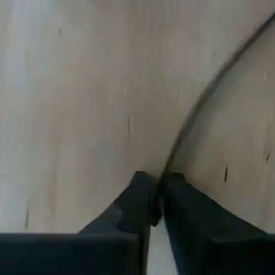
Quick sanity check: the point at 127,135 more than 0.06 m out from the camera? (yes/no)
Yes
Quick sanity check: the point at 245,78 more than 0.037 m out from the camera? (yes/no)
Yes
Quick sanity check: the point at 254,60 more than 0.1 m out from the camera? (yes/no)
No
